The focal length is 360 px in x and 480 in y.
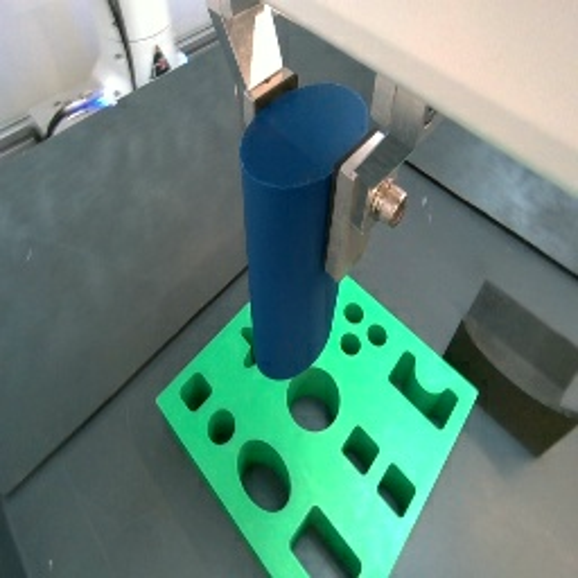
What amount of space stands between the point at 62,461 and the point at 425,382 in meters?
0.378

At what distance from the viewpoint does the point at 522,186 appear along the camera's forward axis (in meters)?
0.573

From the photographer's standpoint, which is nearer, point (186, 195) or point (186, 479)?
point (186, 479)

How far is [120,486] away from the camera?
35.2 cm

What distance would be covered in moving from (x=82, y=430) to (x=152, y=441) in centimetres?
7.9

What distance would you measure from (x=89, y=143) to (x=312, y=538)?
556mm

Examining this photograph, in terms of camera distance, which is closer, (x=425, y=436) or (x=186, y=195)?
(x=425, y=436)

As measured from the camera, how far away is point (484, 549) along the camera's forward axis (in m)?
0.326

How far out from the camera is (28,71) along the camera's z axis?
65.0 centimetres

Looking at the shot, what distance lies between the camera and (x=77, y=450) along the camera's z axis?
1.210 feet

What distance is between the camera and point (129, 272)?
45.1cm

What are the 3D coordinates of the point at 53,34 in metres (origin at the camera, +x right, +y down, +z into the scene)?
(-0.427, -0.359, 0.653)

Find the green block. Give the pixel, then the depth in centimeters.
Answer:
(436, 448), 32.2 centimeters

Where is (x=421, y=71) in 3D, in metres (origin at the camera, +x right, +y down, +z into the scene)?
(0.027, -0.032, 0.068)

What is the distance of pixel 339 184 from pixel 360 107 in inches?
1.30

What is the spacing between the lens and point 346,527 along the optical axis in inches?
11.49

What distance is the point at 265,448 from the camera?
33.2 cm

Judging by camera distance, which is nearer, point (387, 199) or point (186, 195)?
point (387, 199)
